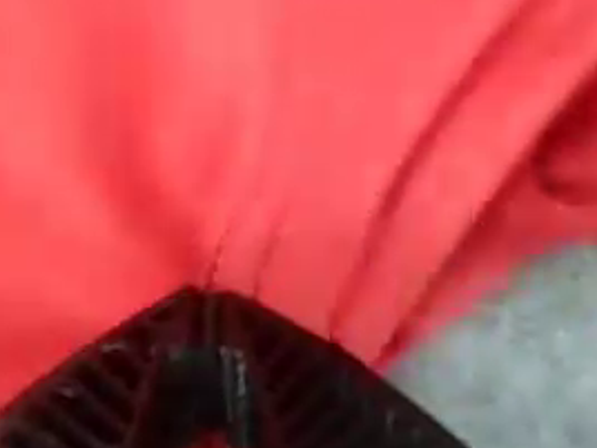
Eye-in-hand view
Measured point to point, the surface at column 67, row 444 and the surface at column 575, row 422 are 69 millimeters apart.
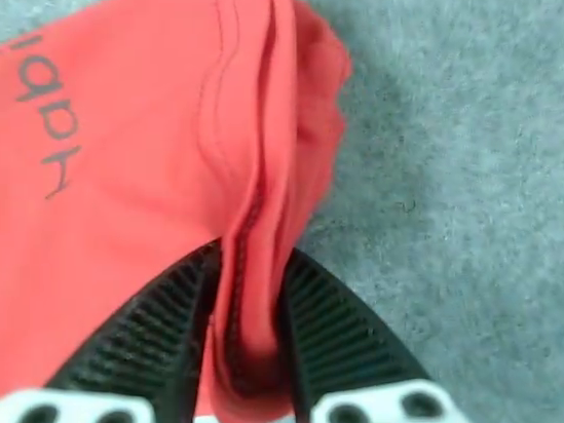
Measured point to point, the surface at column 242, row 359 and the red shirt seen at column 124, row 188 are 74 millimeters apart.
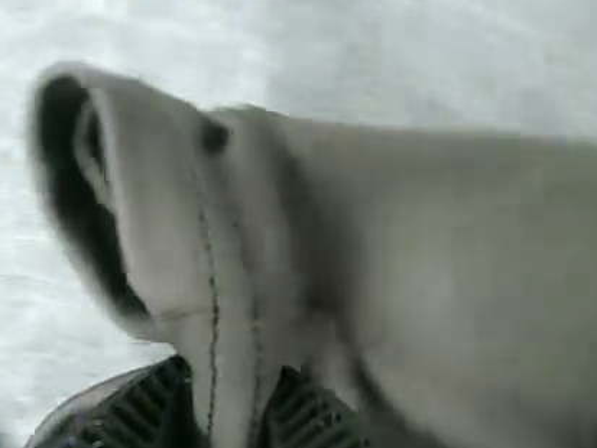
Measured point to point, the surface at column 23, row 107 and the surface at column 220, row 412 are 115 millimeters apart.
